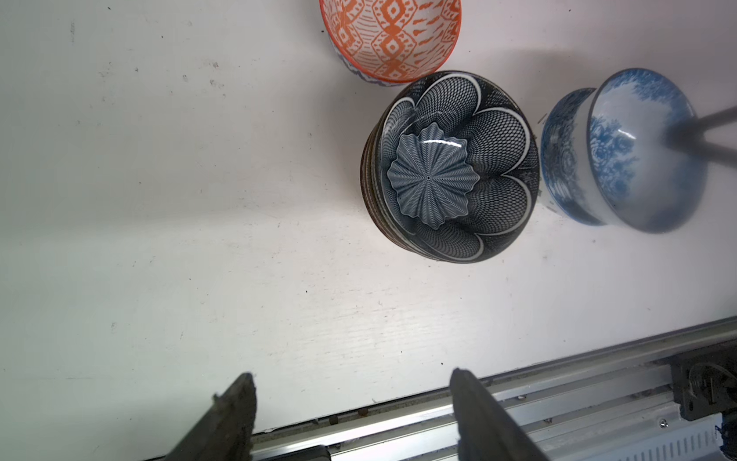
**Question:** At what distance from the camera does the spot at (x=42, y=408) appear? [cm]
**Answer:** 22.4 cm

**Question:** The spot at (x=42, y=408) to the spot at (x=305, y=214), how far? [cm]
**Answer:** 24.5 cm

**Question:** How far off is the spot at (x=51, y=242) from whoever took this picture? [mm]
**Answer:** 223 mm

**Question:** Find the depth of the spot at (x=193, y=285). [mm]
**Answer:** 248 mm

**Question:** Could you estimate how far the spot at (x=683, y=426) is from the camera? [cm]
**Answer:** 37.6 cm

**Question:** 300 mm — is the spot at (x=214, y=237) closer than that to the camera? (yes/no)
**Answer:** yes

